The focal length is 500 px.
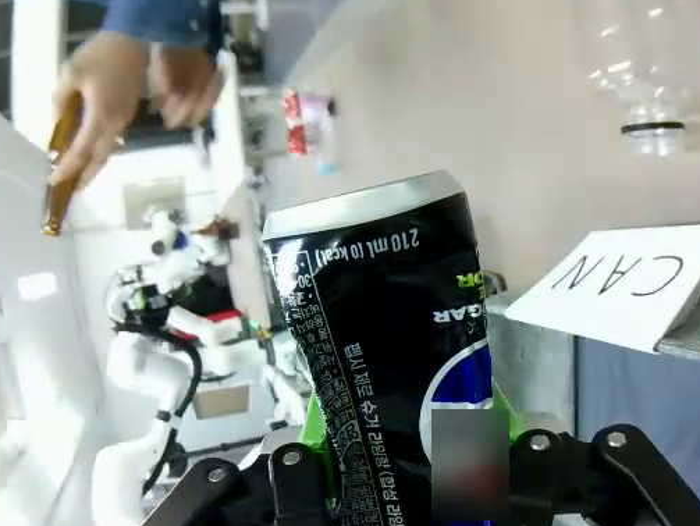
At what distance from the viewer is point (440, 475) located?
10.2 cm

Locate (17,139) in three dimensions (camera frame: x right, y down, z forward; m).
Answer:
(-3.146, -1.159, 3.956)

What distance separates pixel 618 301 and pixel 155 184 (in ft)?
20.069

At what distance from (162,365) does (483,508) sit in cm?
103.6

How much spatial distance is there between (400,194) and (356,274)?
2.0 centimetres

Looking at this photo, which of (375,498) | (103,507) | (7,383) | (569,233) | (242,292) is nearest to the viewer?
(375,498)

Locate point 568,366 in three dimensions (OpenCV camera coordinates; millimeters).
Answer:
(187, 89, 401)

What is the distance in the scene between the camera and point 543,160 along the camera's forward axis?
0.415m

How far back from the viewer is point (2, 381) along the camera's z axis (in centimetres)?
284.1

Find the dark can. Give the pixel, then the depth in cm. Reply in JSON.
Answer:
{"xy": [382, 349], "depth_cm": 11.1}

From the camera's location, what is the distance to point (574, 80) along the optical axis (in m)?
0.360

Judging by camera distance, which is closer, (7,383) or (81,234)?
(7,383)

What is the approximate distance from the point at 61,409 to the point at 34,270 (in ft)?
4.165

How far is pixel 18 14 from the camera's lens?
489.2cm

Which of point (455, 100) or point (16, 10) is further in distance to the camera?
point (16, 10)

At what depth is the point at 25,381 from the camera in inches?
128.63

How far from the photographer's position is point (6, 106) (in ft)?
15.930

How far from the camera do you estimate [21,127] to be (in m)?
4.944
